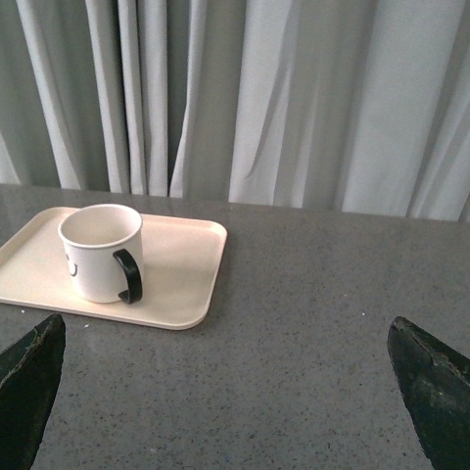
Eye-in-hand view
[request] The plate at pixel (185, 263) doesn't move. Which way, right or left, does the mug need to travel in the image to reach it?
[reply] Right.
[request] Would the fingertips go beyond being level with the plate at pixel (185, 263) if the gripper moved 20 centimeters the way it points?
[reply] No.
